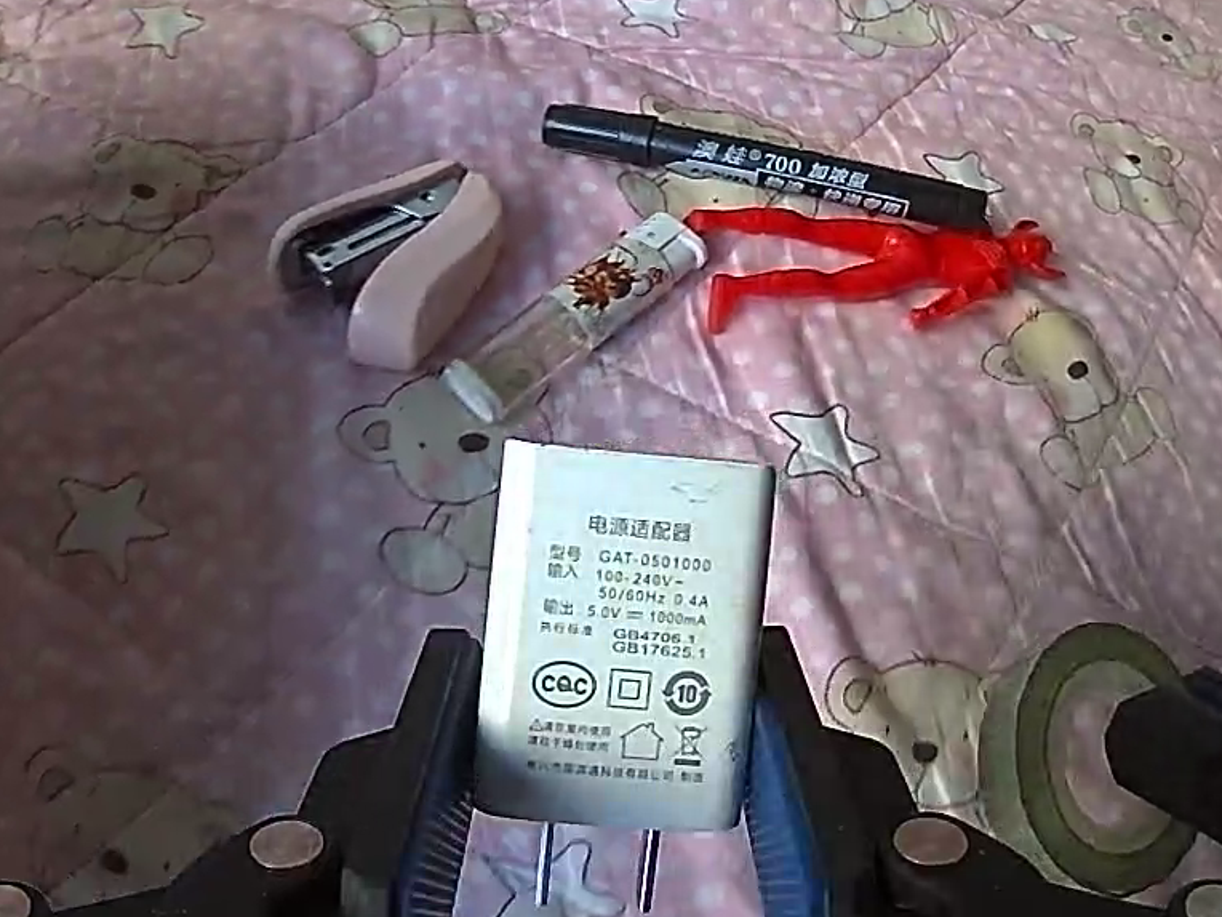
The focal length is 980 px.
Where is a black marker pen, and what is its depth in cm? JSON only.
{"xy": [768, 152], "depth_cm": 27.8}
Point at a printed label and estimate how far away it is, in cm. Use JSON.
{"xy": [589, 317], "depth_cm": 25.3}
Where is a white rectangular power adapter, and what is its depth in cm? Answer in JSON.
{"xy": [626, 631], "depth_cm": 10.4}
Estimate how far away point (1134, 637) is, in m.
0.226
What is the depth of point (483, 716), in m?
0.102
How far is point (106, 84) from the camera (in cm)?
28.6
